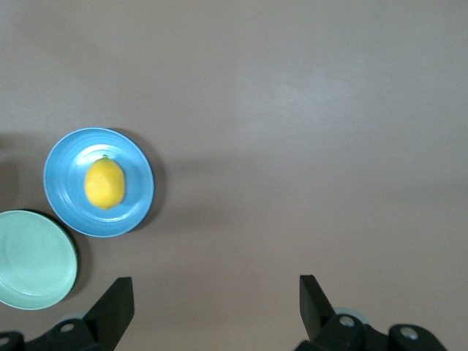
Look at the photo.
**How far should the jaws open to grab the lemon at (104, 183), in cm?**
It's about 7.3 cm across.

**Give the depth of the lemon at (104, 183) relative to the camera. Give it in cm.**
45.9 cm, roughly.

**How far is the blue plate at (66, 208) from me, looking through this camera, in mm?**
Somewhere near 515 mm.

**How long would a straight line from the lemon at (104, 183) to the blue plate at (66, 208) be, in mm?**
~122 mm

